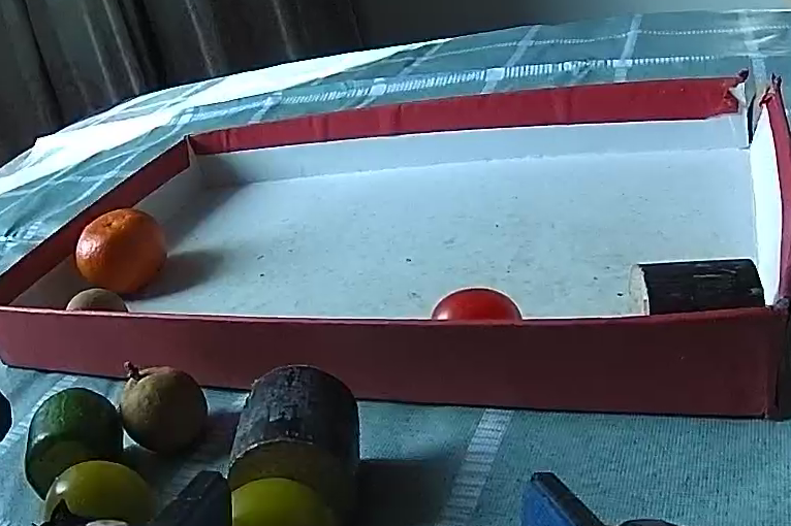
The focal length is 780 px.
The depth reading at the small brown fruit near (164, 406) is 9.3 in.
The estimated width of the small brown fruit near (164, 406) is 1.1 in.
